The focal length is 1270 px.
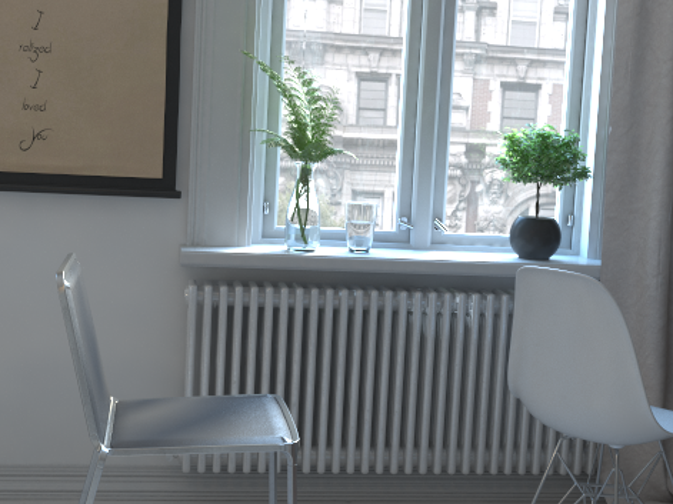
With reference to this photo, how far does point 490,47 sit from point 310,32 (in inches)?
22.0

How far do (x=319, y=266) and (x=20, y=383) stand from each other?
935 mm

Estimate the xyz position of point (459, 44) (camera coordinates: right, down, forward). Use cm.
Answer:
(38, -63, 388)

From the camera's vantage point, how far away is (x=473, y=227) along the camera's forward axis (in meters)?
3.95

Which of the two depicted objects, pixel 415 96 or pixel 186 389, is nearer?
pixel 186 389

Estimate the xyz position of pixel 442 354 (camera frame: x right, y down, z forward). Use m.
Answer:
(0.31, 0.30, 3.70)

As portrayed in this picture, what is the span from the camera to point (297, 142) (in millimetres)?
3602

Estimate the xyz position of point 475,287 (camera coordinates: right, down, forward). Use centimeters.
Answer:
(42, 11, 384)

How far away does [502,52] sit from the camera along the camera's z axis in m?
3.90

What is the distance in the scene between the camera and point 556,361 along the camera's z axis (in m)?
2.95

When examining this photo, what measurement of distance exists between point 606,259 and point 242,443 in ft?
4.83

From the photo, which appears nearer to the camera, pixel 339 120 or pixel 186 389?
pixel 186 389

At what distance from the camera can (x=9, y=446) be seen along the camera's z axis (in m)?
3.70

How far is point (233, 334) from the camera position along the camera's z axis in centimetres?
362

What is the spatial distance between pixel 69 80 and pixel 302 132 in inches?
26.2

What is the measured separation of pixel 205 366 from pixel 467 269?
0.80 meters

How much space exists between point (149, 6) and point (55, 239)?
28.2 inches

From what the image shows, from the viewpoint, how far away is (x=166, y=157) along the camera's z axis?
3.63 metres

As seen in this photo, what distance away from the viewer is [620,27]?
359 cm

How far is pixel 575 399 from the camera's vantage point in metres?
2.93
